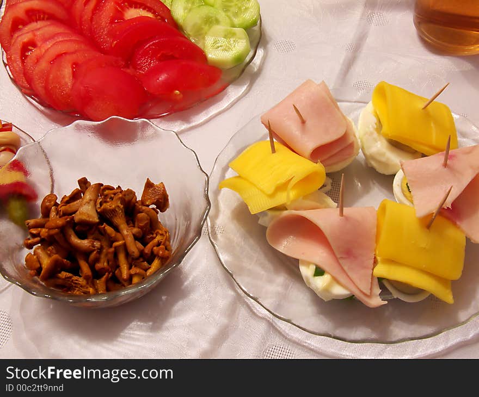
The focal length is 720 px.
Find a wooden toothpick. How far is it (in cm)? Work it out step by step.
Pixel: (438, 208)
Endpoints: (427, 228), (452, 185)
Apparent span = sqrt((452 - 427)^2 + (228 - 185)^2) = 50 px
Physical span: about 3.2 cm
Distance from the camera = focal length * physical span / apparent span = 720 * 3.2 / 50 = 46.1 cm
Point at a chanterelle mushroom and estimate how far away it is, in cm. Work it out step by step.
Pixel: (120, 222)
Endpoints: (110, 201), (136, 257)
Apparent span = sqrt((136 - 110)^2 + (257 - 201)^2) = 62 px
Physical span: about 4.2 cm
Distance from the camera = focal length * physical span / apparent span = 720 * 4.2 / 62 = 48.8 cm
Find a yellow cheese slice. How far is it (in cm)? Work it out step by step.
Pixel: (273, 177)
Endpoints: (220, 183), (325, 174)
Apparent span = sqrt((325 - 220)^2 + (183 - 174)^2) = 105 px
Physical span: about 7.5 cm
Distance from the camera = focal length * physical span / apparent span = 720 * 7.5 / 105 = 51.4 cm
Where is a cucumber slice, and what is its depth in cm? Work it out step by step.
Pixel: (203, 22)
Endpoints: (184, 32), (223, 12)
Apparent span = sqrt((223 - 184)^2 + (32 - 12)^2) = 44 px
Physical span: about 3.8 cm
Distance from the camera = focal length * physical span / apparent span = 720 * 3.8 / 44 = 62.2 cm
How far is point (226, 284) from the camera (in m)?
0.520
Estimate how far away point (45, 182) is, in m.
0.542
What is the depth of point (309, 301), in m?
0.495
